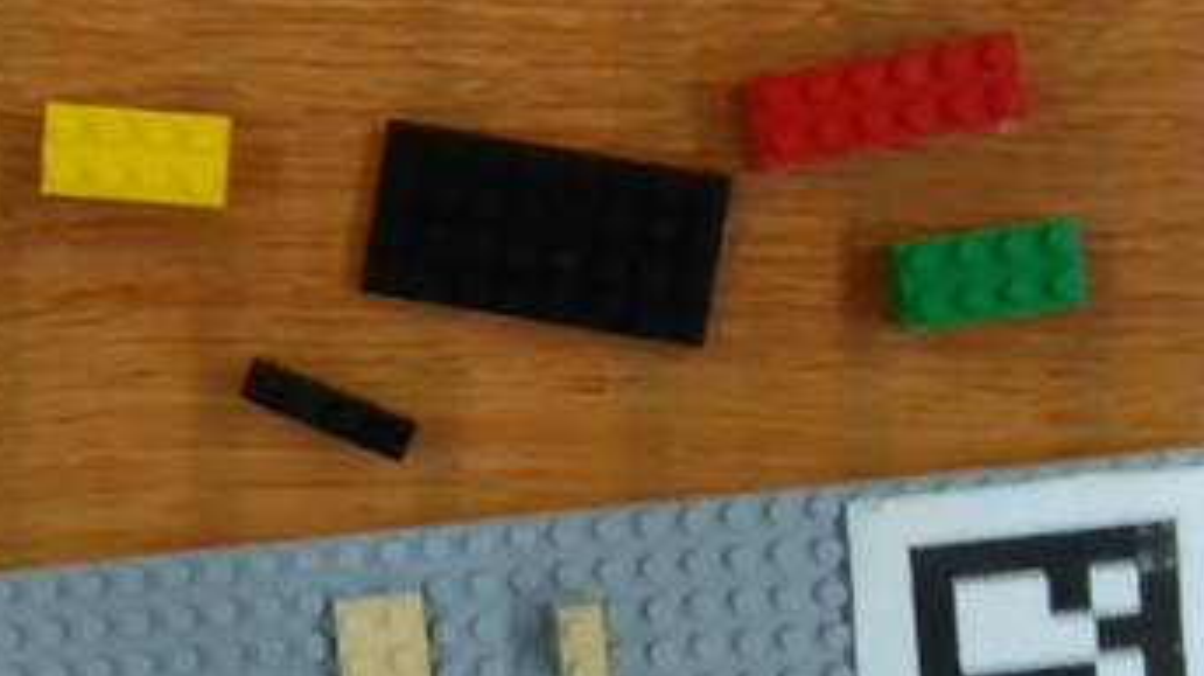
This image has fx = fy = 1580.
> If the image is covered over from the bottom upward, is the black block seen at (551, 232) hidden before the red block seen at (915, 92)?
Yes
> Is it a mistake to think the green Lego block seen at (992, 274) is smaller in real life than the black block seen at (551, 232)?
No
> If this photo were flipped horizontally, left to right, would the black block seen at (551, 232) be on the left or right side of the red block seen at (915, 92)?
Right
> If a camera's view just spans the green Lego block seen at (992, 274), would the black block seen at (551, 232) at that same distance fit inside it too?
No
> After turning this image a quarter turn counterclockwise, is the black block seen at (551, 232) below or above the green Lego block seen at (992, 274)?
Below
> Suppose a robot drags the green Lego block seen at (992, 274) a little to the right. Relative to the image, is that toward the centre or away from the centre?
Away from the centre
